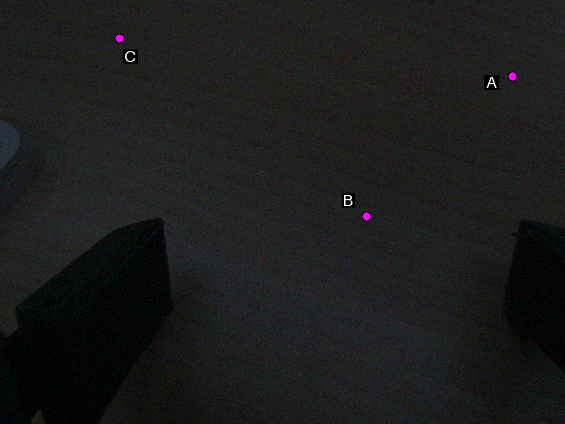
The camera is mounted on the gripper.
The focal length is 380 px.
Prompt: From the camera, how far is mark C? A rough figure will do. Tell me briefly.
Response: Depth: 0.15m.

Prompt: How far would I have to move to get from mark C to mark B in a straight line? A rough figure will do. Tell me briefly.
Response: roughly 0.12m

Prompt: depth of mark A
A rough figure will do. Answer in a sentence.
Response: Its depth is about 0.13m.

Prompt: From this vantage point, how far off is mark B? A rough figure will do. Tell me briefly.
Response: About 0.11m.

